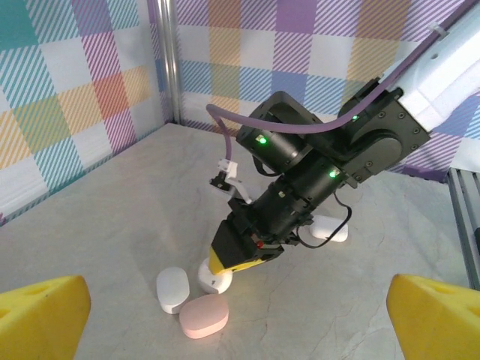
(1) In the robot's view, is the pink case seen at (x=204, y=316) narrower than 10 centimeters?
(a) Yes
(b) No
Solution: a
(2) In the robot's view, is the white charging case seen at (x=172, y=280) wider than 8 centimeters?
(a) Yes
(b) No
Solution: b
